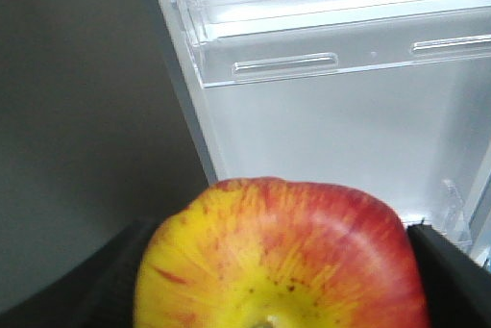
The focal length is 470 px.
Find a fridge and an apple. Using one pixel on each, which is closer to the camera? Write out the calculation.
Fridge: at (406, 63), depth ≈ 36.2 cm
Apple: at (279, 280), depth ≈ 9.2 cm
Comparison: 9.2 < 36.2
Answer: apple
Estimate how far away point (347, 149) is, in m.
0.559
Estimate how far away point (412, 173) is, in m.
0.611
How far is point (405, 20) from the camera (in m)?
0.388
